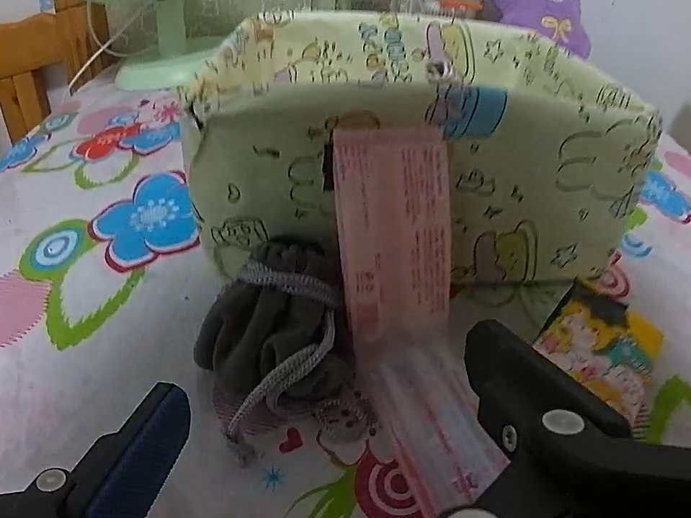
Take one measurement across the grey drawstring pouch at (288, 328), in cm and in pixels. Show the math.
True span ≈ 5.7 cm
Opposite edges: (215, 383), (341, 290)
Span in the image = sqrt((341 - 215)^2 + (383 - 290)^2) = 157 px
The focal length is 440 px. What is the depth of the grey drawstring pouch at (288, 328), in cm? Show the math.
Distance = focal length * true span / span in the image = 440 * 5.7 / 157 = 16.0 cm
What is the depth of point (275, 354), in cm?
14.5
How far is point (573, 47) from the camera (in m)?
0.473
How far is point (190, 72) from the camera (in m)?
0.440
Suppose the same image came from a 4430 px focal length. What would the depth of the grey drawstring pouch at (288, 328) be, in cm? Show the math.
Distance = focal length * true span / span in the image = 4430 * 5.7 / 157 = 160.8 cm
